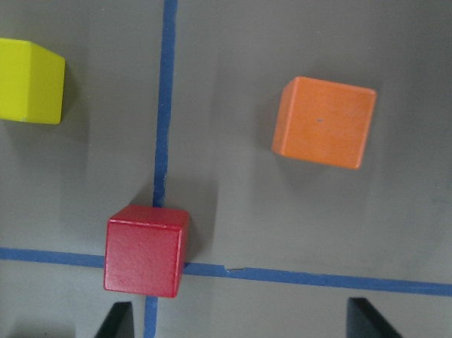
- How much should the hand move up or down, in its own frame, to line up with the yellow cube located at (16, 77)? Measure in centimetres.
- Up: 11.4 centimetres.
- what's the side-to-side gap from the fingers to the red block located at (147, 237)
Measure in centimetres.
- Left: 5.2 centimetres.
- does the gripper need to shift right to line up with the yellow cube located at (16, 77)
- No.
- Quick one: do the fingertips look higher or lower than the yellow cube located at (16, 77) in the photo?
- Lower.
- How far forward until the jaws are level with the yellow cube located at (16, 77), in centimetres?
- About 6.3 centimetres.
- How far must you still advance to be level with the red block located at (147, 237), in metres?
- About 0.061 metres.
